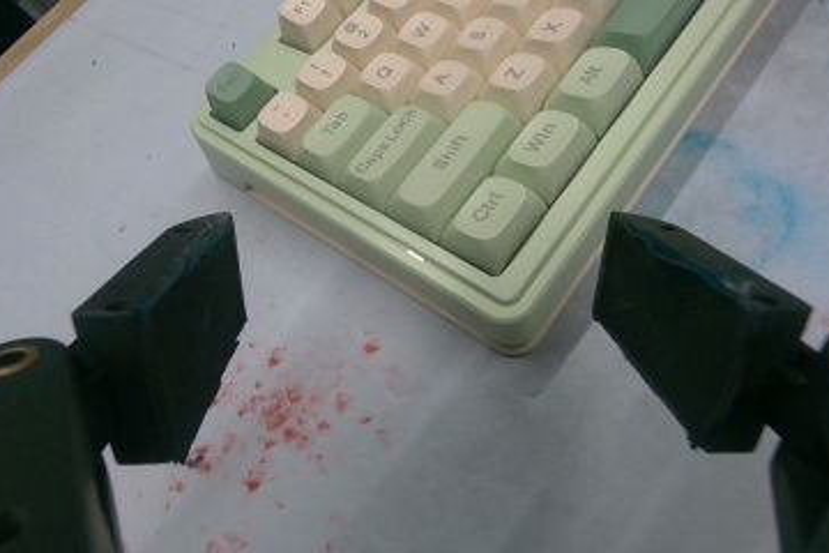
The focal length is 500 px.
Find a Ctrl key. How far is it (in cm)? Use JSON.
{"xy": [500, 213], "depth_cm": 12.0}
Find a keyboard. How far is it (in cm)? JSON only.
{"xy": [445, 127], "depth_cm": 14.2}
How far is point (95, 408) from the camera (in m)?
0.071
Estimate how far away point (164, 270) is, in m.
0.081
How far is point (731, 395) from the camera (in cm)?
7.4
